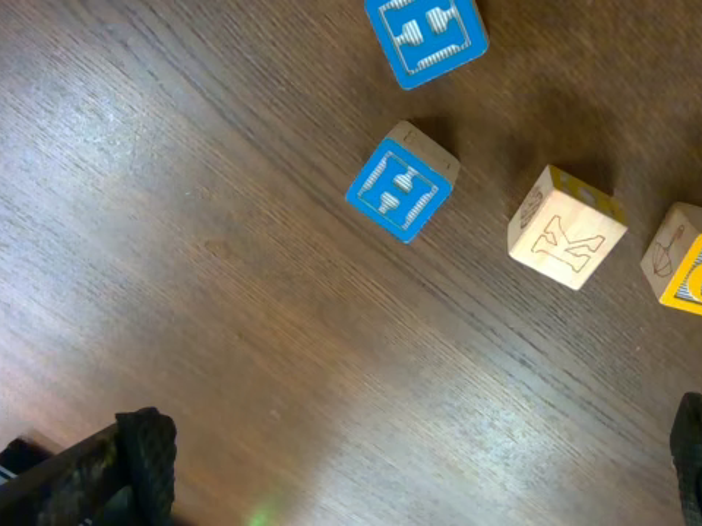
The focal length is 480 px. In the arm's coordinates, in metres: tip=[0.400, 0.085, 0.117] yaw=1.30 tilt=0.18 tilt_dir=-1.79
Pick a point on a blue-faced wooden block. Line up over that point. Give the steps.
Blue-faced wooden block: at (402, 187)
Spot straight below the gripper: (461, 214)
Gap right in the image ≈ -0.020 m
Gap up in the image ≈ 0.019 m
Image right, in the arm's axes = (cos(yaw), sin(yaw)) = (cos(1.30), sin(1.30)) = (0.267, 0.964)
Image up, in the arm's axes = (-sin(yaw), cos(yaw)) = (-0.964, 0.267)
Move = gap right × image right + gap up × image up = -0.020 × (0.267, 0.964) + 0.019 × (-0.964, 0.267) = (-0.024, -0.014) m
Goal = tip + move = (0.400, 0.085) + (-0.024, -0.014) = (0.376, 0.071) m
Distance to move = √((-0.024)² + (-0.014)²) = 0.028 m
Lined up already (within 0.02 m)? 0.028 ≥ 0.02, so no
